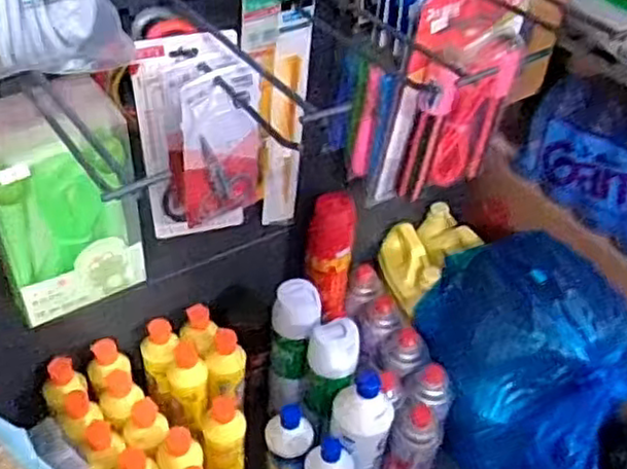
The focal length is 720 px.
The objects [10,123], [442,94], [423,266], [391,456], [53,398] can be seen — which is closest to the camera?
[10,123]

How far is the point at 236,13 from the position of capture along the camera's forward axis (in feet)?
2.228

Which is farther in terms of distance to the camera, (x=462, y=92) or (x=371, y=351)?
(x=371, y=351)

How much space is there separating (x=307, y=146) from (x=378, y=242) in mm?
269

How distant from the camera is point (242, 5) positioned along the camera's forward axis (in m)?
0.689

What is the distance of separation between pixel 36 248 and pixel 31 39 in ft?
0.624

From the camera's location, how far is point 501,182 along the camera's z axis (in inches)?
48.08

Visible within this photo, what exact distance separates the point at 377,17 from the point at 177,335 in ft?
1.530

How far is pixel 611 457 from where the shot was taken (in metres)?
0.994

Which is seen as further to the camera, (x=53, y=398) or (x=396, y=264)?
(x=396, y=264)

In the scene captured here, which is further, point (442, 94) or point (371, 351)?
point (371, 351)

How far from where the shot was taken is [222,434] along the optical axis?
2.754ft

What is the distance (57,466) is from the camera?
0.570 meters

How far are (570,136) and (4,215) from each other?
81.0 cm

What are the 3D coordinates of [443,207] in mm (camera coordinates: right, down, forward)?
(204, -42, 1152)

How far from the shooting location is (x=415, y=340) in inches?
38.54

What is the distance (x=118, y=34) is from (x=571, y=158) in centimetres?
76.8

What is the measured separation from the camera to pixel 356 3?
74.3 centimetres

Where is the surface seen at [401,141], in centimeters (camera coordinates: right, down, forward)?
(9.1, -9.7, 76.6)

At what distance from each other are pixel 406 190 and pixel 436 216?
14.38 inches

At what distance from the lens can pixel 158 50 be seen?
586 mm

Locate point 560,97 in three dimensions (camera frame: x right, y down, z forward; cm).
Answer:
(35.1, -19.5, 105.6)

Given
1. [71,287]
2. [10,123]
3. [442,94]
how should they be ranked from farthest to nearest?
[442,94]
[71,287]
[10,123]
